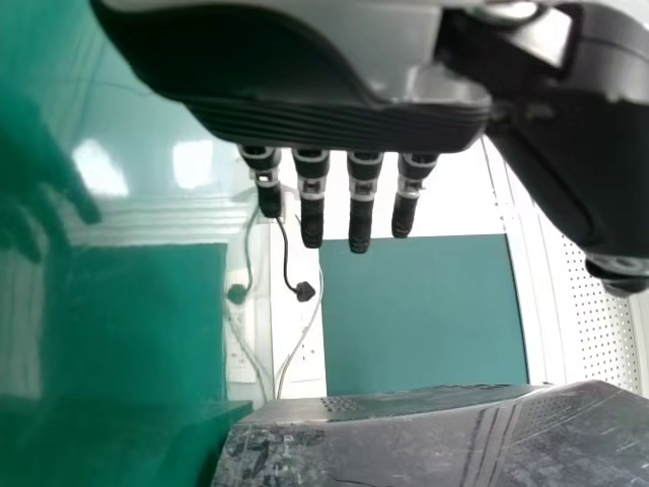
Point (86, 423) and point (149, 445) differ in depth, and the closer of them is point (86, 423).
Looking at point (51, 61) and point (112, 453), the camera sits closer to point (51, 61).
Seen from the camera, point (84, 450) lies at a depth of 10.4 centimeters.
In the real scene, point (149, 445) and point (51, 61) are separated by 16.0 centimeters, point to point.
